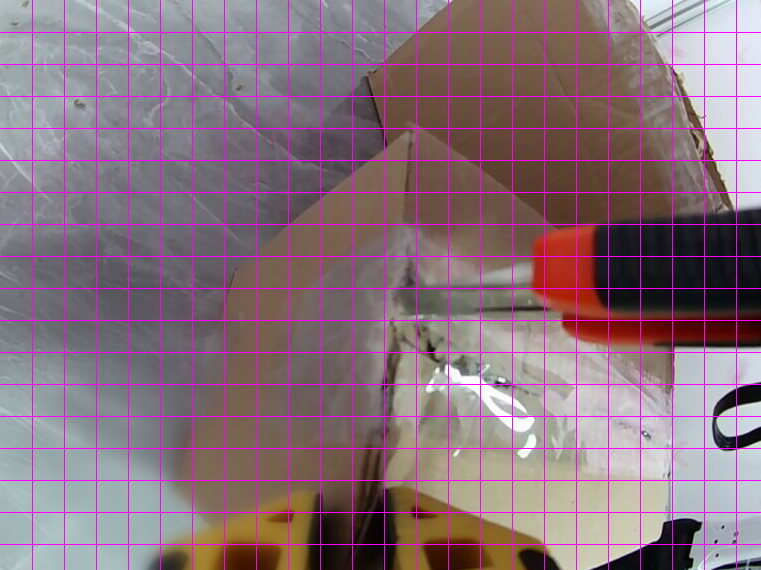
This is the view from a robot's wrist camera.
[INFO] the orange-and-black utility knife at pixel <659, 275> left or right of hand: Right
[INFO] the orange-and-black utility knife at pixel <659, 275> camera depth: 0.05 m
